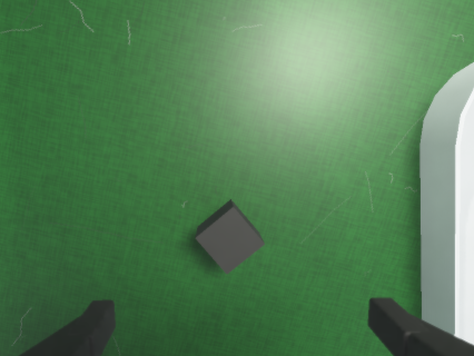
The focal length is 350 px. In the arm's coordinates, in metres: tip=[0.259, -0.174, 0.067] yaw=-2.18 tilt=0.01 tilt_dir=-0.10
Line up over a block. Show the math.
Block: pixel (228, 237)
Going straight down, the gripper lands at: (230, 249)
Gap right in the image ≈ -0.002 m
Gap up in the image ≈ 0.007 m
Image right, in the arm's axes = (cos(yaw), sin(yaw)) = (cos(-2.18), sin(-2.18)) = (-0.572, -0.820)
Image up, in the arm's axes = (-sin(yaw), cos(yaw)) = (0.820, -0.572)
Move = gap right · image right + gap up · image up = -0.002 · (-0.572, -0.820) + 0.007 · (0.820, -0.572) = (0.007, -0.002) m
New position = tip + move = (0.259, -0.174) + (0.007, -0.002) = (0.266, -0.176) m
Distance to move = √(0.007² + (-0.002)²) = 0.007 m
Already lined up (within 0.02 m)? 0.007 < 0.02, so yes
